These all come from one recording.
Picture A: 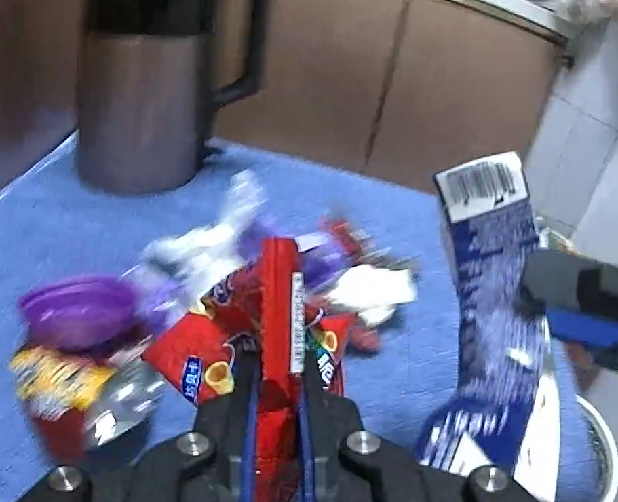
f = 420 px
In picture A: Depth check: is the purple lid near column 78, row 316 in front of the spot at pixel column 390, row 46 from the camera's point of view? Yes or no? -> Yes.
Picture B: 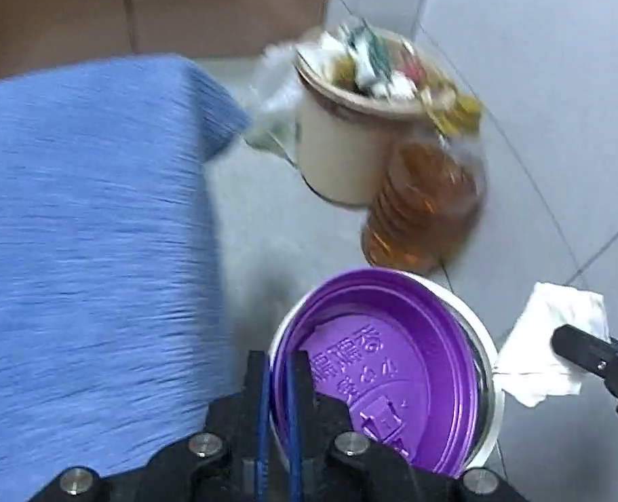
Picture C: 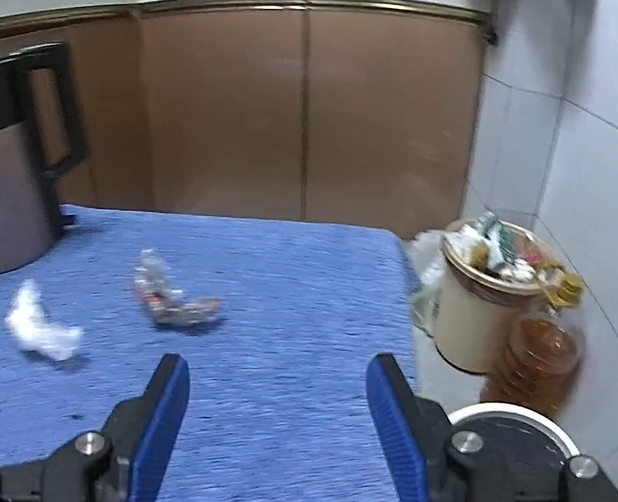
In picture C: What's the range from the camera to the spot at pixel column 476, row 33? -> 88.0 centimetres.
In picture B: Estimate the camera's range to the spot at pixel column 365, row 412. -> 13.4 centimetres.
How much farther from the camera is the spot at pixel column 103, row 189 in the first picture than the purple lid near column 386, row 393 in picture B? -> 25.3 centimetres.
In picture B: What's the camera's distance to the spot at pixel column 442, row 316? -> 15.0 centimetres.
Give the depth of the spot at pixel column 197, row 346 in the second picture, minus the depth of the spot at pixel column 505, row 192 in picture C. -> -74.0 centimetres.
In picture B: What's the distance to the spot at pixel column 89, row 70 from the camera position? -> 27.1 centimetres.
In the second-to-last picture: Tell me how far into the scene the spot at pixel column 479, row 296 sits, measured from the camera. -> 67.4 centimetres.
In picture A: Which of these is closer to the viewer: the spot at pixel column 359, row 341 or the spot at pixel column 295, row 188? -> The spot at pixel column 359, row 341.
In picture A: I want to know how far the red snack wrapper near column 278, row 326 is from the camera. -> 10.6 centimetres.
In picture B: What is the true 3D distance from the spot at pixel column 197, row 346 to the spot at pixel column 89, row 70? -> 23.9 centimetres.
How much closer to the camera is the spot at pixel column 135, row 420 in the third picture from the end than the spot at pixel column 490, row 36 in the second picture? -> 35.5 centimetres.
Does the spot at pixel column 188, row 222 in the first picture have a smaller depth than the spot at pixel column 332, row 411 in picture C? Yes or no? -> No.
